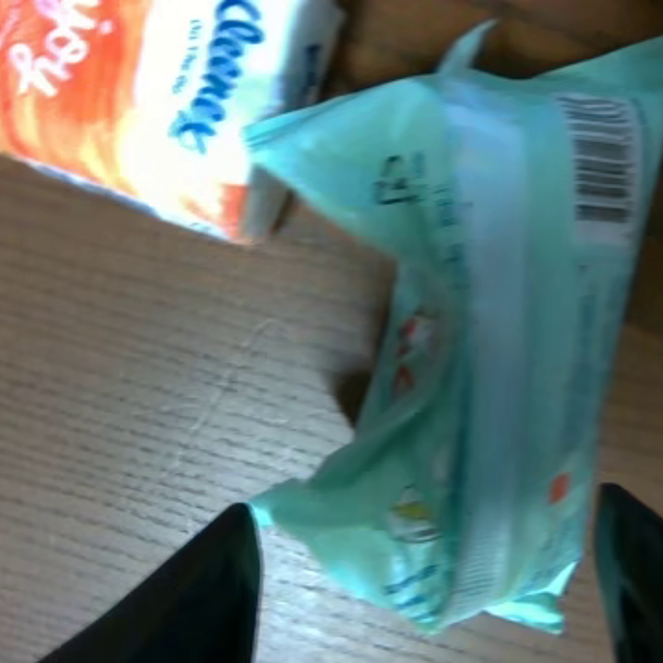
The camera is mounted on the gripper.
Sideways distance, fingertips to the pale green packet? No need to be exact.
right: 0.01 metres
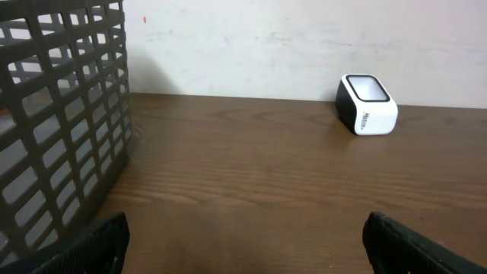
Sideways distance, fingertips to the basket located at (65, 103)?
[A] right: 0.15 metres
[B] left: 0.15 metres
[B]
